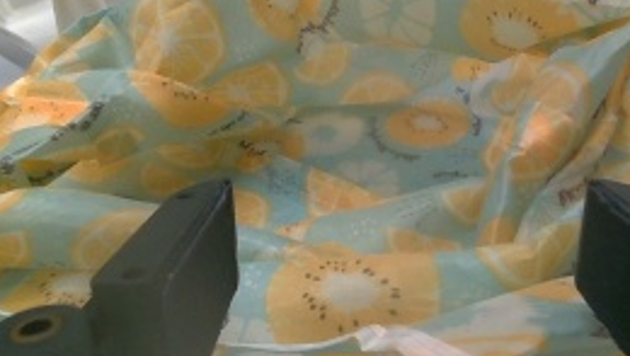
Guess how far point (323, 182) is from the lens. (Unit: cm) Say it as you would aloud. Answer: Twenty-five centimetres
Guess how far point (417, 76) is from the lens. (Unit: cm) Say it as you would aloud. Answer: Twenty-three centimetres
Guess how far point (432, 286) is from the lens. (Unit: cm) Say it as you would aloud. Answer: Fourteen centimetres
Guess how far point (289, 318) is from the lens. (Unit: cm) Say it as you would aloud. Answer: Thirteen centimetres
